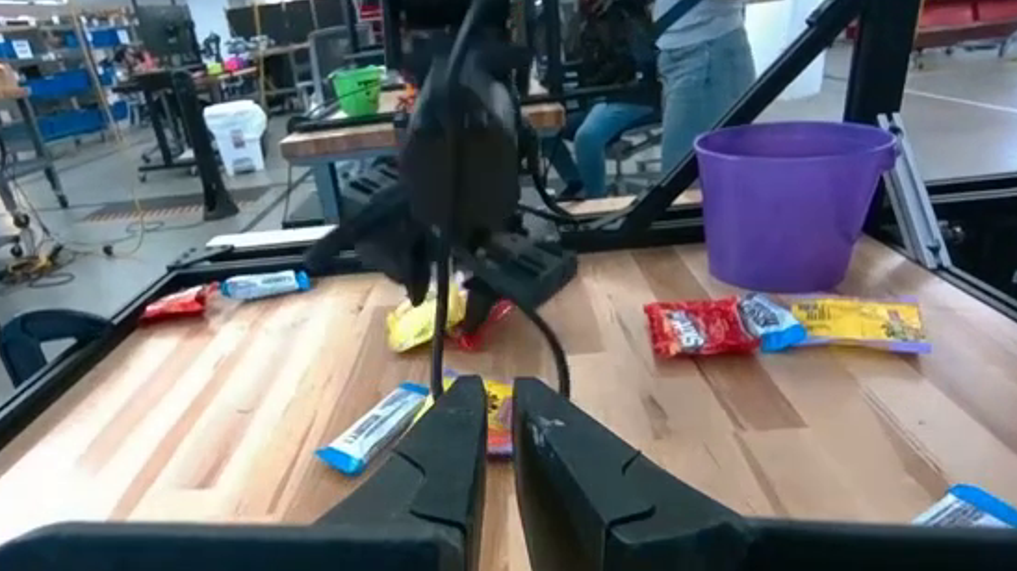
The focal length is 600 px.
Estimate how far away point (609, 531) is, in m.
0.058
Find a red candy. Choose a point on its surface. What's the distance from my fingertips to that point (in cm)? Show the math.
Where the fingertips would meet: pixel (503, 408), depth ≈ 11.0 cm
Red candy: pixel (696, 327), depth ≈ 44.4 cm
Ahead = object depth − fingertip depth = 44.4 − 11.0 = 33.4 cm
Right of the fingertips ≈ 17.5 cm
Down from the fingertips ≈ -0.1 cm
Distance = √(ahead² + right² + down²) = √(33.4² + 17.5² + (-0.1)²) = 37.7 cm
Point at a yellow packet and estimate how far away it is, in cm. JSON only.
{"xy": [845, 319], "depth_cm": 42.6}
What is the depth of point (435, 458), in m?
0.071
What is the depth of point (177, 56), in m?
4.486
